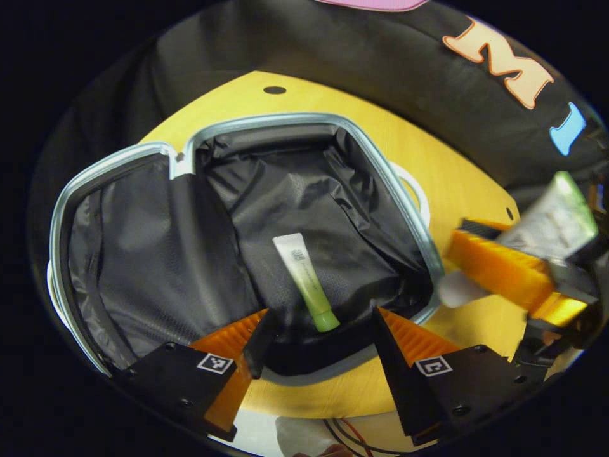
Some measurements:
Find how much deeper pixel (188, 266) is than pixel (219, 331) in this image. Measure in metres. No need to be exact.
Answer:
0.05 m
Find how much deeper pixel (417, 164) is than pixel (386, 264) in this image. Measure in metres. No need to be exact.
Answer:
0.14 m
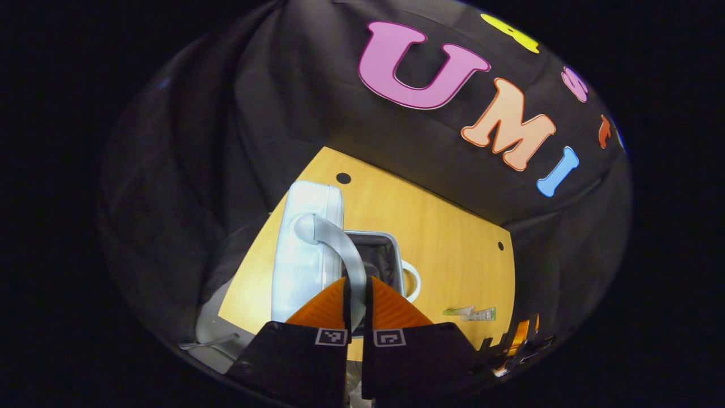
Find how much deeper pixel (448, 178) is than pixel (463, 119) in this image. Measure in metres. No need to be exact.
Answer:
0.22 m
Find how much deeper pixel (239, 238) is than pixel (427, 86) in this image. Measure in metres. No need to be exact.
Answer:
0.53 m
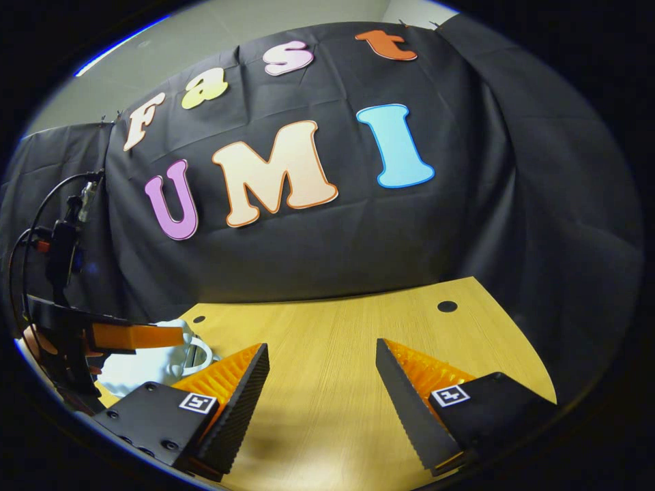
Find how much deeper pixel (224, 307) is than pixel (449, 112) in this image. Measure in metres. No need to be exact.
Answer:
0.31 m
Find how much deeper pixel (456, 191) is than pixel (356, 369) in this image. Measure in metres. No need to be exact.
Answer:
0.18 m
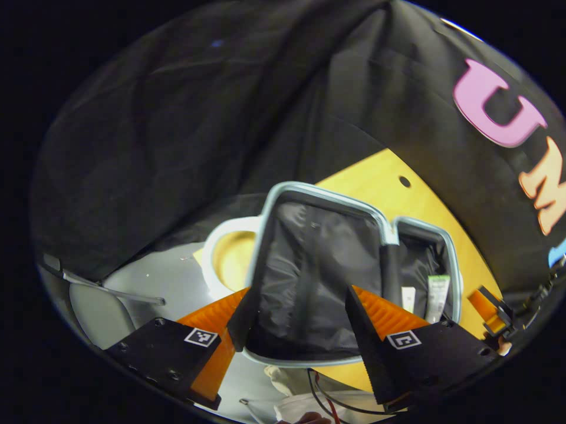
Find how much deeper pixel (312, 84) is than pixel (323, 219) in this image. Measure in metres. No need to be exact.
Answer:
0.24 m
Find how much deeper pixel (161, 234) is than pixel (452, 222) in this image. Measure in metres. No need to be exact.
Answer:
0.20 m
